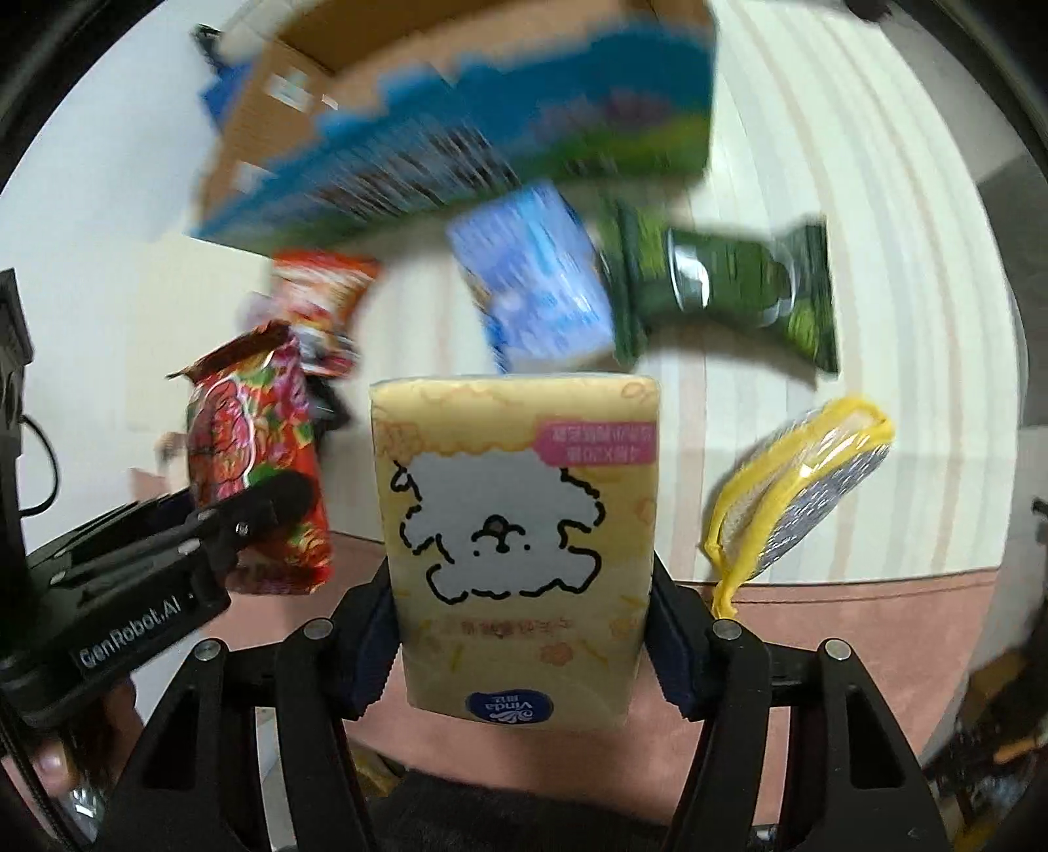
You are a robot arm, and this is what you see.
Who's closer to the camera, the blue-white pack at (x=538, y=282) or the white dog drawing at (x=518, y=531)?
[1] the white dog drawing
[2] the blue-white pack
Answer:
[1]
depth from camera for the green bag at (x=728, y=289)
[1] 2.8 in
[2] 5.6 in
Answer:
[2]
